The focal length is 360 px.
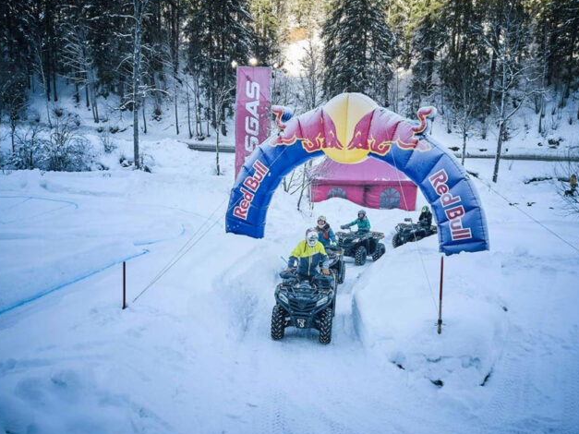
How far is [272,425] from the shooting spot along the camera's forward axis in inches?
150

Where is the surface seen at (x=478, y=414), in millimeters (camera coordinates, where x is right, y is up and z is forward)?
(2159, -2251, 3958)

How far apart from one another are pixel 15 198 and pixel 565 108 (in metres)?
33.2

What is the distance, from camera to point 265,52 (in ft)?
95.1

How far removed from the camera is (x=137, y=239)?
8329mm

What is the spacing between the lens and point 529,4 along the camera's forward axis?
995 inches

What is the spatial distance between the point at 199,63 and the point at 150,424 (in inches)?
1049

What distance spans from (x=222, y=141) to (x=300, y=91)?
29.5 feet

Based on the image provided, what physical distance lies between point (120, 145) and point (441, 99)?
23620mm

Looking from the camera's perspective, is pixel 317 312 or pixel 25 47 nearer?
pixel 317 312

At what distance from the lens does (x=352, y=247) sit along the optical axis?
11.1 metres

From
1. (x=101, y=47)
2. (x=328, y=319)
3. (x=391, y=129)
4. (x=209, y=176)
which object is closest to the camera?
(x=328, y=319)

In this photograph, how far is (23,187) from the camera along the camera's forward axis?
10214 millimetres

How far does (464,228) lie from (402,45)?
99.0ft

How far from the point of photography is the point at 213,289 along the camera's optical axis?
6.79m

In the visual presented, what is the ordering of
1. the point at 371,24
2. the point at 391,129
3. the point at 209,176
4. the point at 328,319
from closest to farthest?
1. the point at 328,319
2. the point at 391,129
3. the point at 209,176
4. the point at 371,24

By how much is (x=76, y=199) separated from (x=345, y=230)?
27.7ft

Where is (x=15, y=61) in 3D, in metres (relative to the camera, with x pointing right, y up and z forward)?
(-21.54, 12.18, 28.69)

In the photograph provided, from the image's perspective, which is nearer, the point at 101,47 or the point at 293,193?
the point at 293,193

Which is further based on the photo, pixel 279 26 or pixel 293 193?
pixel 279 26

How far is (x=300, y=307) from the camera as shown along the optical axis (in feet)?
19.2

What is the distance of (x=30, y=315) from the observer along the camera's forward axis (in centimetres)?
492

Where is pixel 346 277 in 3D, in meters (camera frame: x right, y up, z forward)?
(1.61, -1.71, 9.90)
